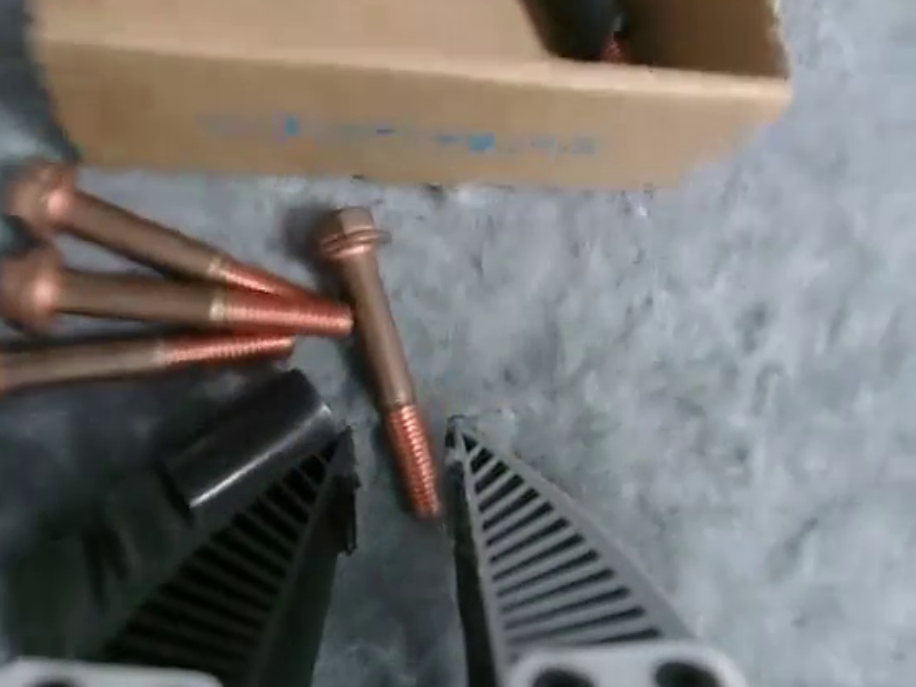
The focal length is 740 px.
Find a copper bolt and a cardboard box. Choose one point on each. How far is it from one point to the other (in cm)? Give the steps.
Copper bolt: at (351, 235), depth ≈ 16.9 cm
Cardboard box: at (380, 66), depth ≈ 13.7 cm
Gap across the image ≈ 2.7 cm
Depth gap = 16.9 − 13.7 = 3.2 cm
Straight-line distance = √(gap across the image² + depth gap²) = √(2.7² + 3.2²) = 4.2 cm
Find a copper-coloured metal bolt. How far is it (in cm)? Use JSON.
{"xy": [45, 198], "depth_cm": 15.9}
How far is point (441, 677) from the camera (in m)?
0.167
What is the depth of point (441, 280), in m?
0.187
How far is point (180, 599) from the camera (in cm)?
9.4
